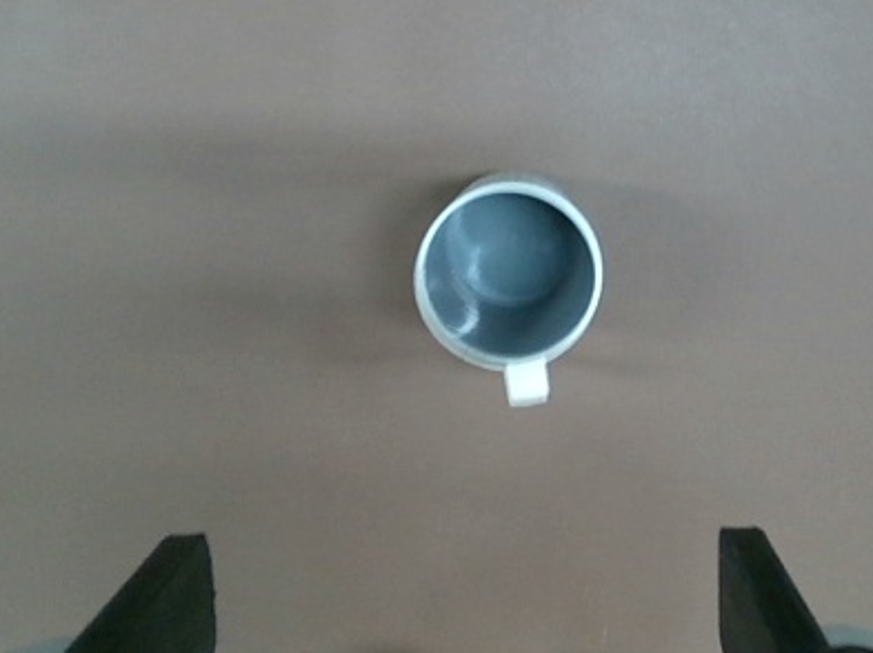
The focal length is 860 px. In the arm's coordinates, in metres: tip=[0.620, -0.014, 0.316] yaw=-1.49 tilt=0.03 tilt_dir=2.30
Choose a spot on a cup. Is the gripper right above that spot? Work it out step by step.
Cup: at (509, 256)
Spot straight below the gripper: (513, 263)
Offset right in the picture: about -0.002 m
Offset up in the picture: about 0.003 m
Picture right, in the arm's axes = (cos(yaw), sin(yaw)) = (cos(-1.49), sin(-1.49)) = (0.081, -0.997)
Picture up, in the arm's axes = (-sin(yaw), cos(yaw)) = (0.997, 0.081)
Move = offset right * picture right + offset up * picture up = -0.002 * (0.081, -0.997) + 0.003 * (0.997, 0.081) = (0.003, 0.002) m
Goal = tip + move = (0.620, -0.014) + (0.003, 0.002) = (0.623, -0.012) m
Length of the move = sqrt(0.003^2 + 0.002^2) = 0.004 m
Lined up (within 0.02 m)? 0.004 < 0.02, so yes
